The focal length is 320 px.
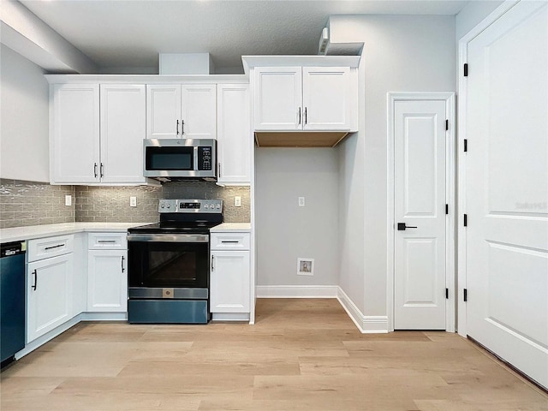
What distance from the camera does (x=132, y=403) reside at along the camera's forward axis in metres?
1.81

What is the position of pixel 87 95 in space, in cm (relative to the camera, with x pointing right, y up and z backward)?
(-191, 113, -326)

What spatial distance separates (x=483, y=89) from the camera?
2475 mm

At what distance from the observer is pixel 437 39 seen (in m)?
2.78

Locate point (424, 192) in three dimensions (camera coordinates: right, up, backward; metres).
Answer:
(1.32, 0.12, -2.79)

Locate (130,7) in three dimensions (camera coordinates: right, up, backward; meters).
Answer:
(-1.22, 1.69, -2.70)

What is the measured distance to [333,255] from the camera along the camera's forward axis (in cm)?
383

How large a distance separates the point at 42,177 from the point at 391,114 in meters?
3.39

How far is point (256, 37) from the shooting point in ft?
10.4

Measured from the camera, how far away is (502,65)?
7.47 feet

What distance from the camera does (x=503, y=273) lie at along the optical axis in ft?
7.42

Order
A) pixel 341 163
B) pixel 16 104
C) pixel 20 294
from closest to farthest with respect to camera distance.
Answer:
pixel 20 294, pixel 16 104, pixel 341 163

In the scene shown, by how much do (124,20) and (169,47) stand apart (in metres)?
0.54

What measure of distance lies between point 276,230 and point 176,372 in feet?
6.57

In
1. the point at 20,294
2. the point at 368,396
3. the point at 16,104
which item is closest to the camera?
the point at 368,396

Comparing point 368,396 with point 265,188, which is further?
point 265,188

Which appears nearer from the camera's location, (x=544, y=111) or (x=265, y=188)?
(x=544, y=111)

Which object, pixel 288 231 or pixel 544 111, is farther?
pixel 288 231

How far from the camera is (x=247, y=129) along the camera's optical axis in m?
3.28

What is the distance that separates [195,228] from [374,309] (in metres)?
1.79

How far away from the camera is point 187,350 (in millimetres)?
2447

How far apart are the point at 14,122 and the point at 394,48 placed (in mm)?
3409

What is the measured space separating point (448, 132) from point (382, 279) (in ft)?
4.62
